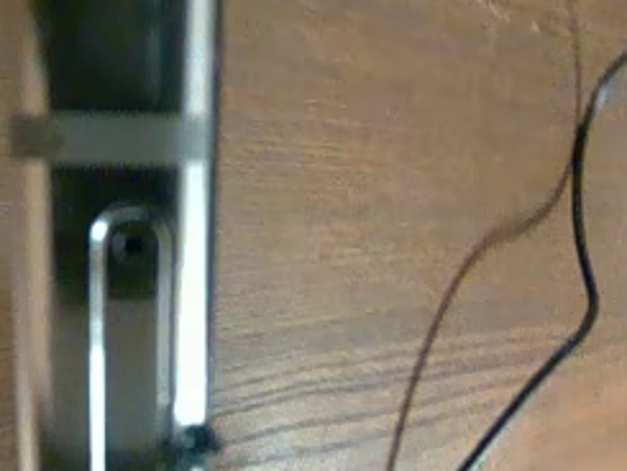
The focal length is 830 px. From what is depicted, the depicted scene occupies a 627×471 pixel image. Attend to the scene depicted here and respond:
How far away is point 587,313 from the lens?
486mm

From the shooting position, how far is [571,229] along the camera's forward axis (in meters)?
0.46

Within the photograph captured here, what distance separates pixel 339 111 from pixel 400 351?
0.339 feet

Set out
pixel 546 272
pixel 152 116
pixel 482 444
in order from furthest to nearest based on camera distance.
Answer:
pixel 546 272
pixel 482 444
pixel 152 116

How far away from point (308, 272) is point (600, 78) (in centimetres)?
24.6

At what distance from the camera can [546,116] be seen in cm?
41.9

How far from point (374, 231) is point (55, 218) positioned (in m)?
0.27

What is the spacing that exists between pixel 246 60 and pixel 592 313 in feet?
1.01

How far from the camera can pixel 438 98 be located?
34.3cm

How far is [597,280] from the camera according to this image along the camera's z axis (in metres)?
0.49

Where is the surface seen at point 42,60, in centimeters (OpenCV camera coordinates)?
(-1.7, -1.1, 5.1)

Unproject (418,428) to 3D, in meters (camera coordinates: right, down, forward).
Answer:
(0.042, 0.081, 0.359)

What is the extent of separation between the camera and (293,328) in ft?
0.94

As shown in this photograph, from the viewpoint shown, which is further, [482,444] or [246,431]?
[482,444]

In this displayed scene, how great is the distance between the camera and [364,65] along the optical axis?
0.988ft

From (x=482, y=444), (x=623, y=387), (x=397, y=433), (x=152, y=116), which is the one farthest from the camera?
(x=623, y=387)

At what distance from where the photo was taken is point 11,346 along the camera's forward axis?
196 millimetres

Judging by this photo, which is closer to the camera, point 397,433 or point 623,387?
point 397,433

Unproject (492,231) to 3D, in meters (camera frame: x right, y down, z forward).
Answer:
(0.076, -0.001, 0.390)

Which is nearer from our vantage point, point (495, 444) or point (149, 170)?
point (149, 170)

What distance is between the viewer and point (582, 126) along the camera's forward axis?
454 millimetres

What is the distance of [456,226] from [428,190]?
0.095 ft

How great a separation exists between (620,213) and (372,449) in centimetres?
24.7
